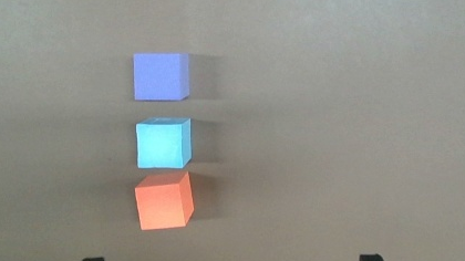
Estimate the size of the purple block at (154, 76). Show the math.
Actual span ~ 7.2 cm
Opposite edges: (134, 76), (188, 76)
Span in the image = 188 - 134 = 54 px
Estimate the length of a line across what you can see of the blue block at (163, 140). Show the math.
Actual span ~ 6.8 cm
Opposite edges: (163, 117), (163, 167)
Span in the image = 167 - 117 = 50 px
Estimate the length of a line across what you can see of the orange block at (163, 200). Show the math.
Actual span ~ 7.5 cm
Opposite edges: (138, 204), (191, 197)
Span in the image = sqrt((191 - 138)**2 + (204 - 197)**2) = 53 px
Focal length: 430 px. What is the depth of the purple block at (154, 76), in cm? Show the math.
Distance from the camera = focal length * actual span / span in the image = 430 * 7.2 / 54 = 57.3 cm
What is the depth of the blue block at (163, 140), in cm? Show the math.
Distance from the camera = focal length * actual span / span in the image = 430 * 6.8 / 50 = 58.5 cm
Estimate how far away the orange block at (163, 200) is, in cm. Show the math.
Distance from the camera = focal length * actual span / span in the image = 430 * 7.5 / 53 = 60.8 cm
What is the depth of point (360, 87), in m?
0.611
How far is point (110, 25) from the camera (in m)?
0.613
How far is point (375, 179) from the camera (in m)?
0.630
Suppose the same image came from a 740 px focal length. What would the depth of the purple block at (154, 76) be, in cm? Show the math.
Distance from the camera = focal length * actual span / span in the image = 740 * 7.2 / 54 = 98.7 cm
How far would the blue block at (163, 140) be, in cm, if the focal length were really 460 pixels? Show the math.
Distance from the camera = focal length * actual span / span in the image = 460 * 6.8 / 50 = 62.6 cm
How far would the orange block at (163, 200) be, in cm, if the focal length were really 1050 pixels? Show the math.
Distance from the camera = focal length * actual span / span in the image = 1050 * 7.5 / 53 = 148.6 cm
